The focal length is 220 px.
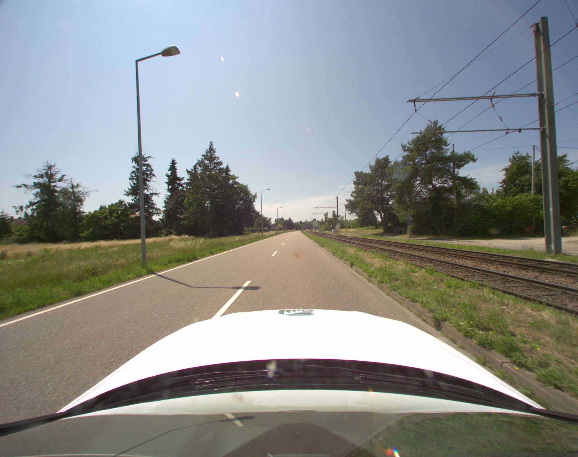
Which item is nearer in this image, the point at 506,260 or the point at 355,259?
the point at 355,259

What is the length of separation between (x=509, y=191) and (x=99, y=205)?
75.7m

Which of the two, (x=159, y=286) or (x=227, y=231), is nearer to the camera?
(x=159, y=286)

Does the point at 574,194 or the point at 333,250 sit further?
the point at 574,194

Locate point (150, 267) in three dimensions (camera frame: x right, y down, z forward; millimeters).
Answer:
(-5487, 1542, 8348)

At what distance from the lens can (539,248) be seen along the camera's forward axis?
10.1 m

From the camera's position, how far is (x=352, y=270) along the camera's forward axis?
7.52 metres

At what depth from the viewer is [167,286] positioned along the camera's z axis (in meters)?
5.75

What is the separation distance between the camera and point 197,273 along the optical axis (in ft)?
24.6

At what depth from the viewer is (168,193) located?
61087 mm

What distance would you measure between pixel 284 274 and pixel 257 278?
0.97m

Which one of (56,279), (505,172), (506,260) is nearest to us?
(56,279)

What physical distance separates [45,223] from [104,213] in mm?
13113

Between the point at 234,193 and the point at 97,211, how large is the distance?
3042cm

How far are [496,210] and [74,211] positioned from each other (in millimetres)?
78152

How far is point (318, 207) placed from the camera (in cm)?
6028

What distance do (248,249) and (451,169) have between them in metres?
27.0

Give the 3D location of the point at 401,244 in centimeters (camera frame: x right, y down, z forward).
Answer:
(988, 153, 1971)

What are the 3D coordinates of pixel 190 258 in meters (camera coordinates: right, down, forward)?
(-5.13, 1.54, 10.84)

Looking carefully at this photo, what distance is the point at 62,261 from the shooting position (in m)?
7.87

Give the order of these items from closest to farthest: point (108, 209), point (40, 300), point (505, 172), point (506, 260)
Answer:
1. point (40, 300)
2. point (506, 260)
3. point (505, 172)
4. point (108, 209)

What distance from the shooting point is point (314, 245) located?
19247mm

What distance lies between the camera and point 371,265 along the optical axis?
7314 millimetres
